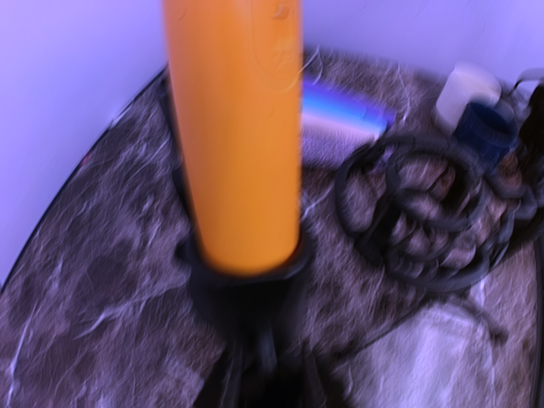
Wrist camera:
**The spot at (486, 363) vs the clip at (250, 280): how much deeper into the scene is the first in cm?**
14.8 cm

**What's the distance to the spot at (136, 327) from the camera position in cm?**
27.7 cm

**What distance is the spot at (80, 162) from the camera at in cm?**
44.4 cm

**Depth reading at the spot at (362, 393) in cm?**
22.9 cm

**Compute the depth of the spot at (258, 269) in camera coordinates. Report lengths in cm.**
7.5 cm

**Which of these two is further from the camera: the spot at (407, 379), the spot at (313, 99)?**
The spot at (313, 99)

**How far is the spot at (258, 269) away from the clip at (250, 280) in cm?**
0.4 cm

